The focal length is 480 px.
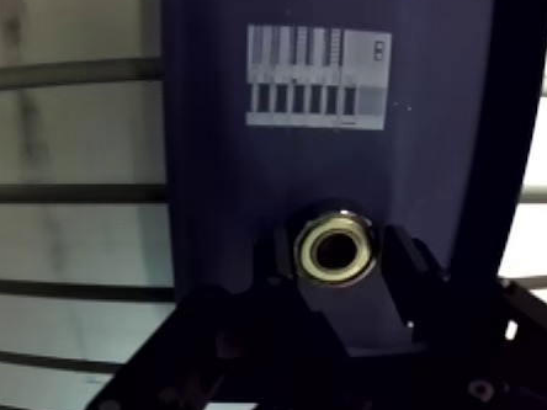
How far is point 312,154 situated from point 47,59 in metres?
0.106

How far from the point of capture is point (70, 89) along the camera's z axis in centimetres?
16.3

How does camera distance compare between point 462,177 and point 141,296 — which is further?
point 141,296

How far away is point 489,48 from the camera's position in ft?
0.512

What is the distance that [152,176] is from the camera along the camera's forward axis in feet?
0.588

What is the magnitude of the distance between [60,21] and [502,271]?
219 millimetres

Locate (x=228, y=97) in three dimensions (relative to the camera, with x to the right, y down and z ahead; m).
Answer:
(-0.016, -0.037, 0.161)

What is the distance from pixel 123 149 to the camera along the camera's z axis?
17.4 cm

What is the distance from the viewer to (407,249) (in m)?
0.155

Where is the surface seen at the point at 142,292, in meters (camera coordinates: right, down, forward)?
(-0.059, 0.040, 0.207)

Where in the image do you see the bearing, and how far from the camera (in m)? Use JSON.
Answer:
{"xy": [336, 249], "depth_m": 0.182}

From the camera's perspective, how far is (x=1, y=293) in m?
0.203

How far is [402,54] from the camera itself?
0.157 meters

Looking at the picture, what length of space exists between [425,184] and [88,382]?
0.197 metres

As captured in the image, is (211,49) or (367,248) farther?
(367,248)

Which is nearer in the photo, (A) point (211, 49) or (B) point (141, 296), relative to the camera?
(A) point (211, 49)

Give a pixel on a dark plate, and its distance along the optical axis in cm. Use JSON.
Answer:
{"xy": [228, 111], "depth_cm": 16.3}

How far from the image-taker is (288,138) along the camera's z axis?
0.169 m

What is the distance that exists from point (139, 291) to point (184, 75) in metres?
0.102
